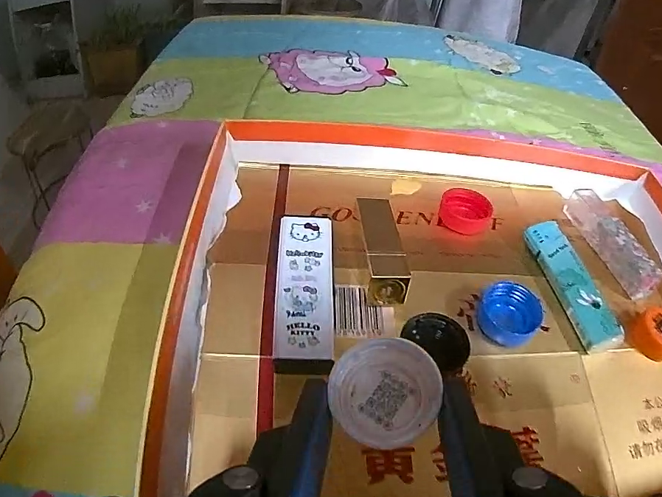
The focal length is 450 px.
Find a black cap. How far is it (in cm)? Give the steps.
Location: (447, 343)
Edges: (414, 316), (465, 363)
Apparent span = √((465 − 414)² + (363 − 316)²) = 69 px
True span ≈ 3.0 cm
Depth = focal length × true span ÷ apparent span = 450 × 3.0 ÷ 69 = 19.6 cm
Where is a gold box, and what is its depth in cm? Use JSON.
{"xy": [390, 273], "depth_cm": 19.4}
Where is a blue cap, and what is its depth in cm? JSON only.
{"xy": [509, 313], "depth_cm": 20.8}
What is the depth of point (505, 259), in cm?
24.2
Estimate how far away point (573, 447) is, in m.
0.177
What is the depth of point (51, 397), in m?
0.148
